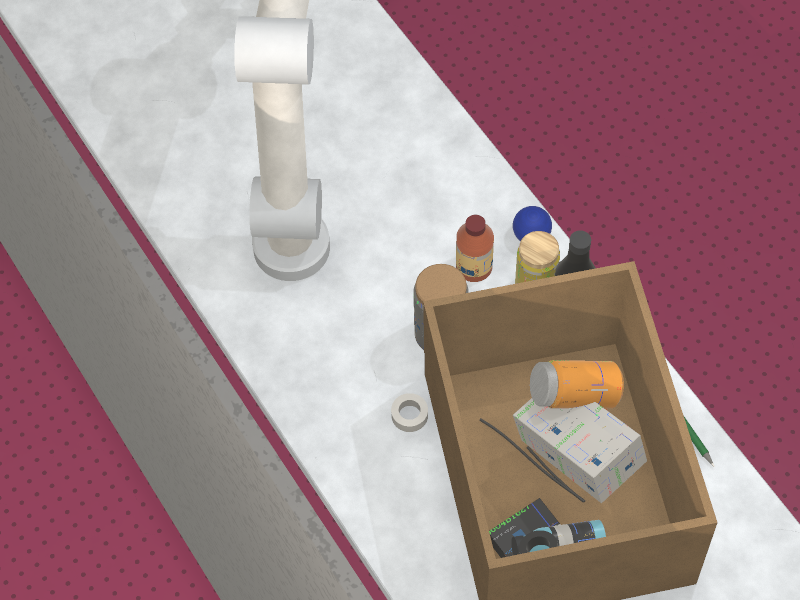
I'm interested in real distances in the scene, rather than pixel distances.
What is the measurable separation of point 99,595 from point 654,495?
3.823 feet

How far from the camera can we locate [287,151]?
2.532m

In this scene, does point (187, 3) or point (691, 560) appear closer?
point (691, 560)

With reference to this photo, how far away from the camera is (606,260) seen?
355.7 centimetres

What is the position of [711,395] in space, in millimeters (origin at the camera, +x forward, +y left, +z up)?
(3403, -594, -182)

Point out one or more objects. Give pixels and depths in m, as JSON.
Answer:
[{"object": "jar", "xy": [576, 383], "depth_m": 2.430}]

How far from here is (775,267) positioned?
11.618 feet

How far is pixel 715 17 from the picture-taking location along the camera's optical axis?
385.5 cm

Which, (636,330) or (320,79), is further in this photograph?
(320,79)

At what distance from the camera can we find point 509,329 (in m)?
2.556

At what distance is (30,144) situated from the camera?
7.820ft

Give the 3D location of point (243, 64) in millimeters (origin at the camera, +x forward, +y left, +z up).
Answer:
(2404, 211, 317)

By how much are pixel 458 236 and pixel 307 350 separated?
283mm

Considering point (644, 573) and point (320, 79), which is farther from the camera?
point (320, 79)

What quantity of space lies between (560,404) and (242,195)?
2.213ft

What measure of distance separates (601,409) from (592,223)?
1205mm

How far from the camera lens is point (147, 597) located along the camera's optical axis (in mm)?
3224

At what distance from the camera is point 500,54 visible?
381.7 cm
